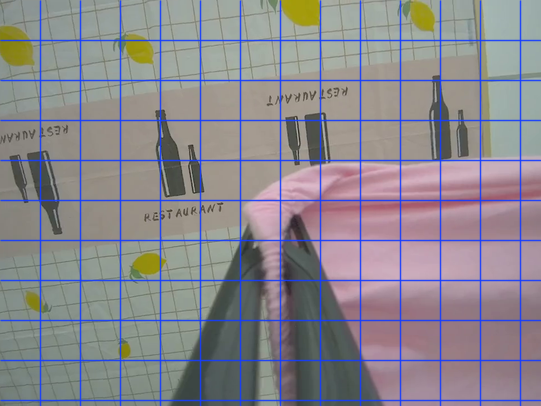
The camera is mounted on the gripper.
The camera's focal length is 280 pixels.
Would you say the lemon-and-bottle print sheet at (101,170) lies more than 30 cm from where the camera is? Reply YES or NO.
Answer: YES
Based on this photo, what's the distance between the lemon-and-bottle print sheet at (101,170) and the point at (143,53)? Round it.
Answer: 26 cm
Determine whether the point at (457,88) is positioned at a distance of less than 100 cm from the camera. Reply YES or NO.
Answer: YES
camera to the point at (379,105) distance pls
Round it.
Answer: 59 cm
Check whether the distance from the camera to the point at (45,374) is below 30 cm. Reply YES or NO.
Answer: NO
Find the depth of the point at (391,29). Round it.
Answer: 57 cm
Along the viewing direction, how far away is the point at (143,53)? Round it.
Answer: 54 cm
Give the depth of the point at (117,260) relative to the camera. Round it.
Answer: 60 cm
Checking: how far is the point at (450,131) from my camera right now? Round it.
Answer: 61 cm
